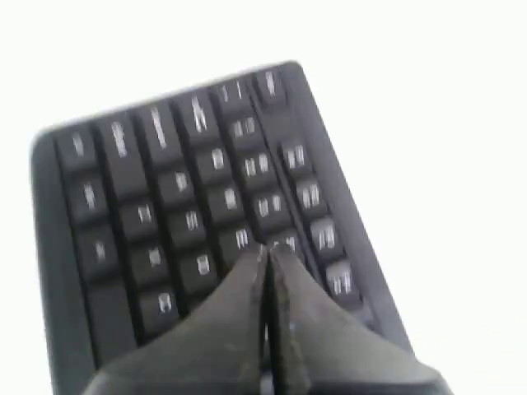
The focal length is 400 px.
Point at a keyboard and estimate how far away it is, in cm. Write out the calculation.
Location: (154, 191)
Opposite edges: (39, 246), (354, 205)
Apparent size = √((354 − 39)² + (246 − 205)²) = 318 px
Actual size ≈ 14.0 cm
Depth = focal length × actual size / apparent size = 400 × 14.0 / 318 = 17.6 cm
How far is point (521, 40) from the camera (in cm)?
22.8
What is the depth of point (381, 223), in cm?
19.9
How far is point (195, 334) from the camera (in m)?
0.068
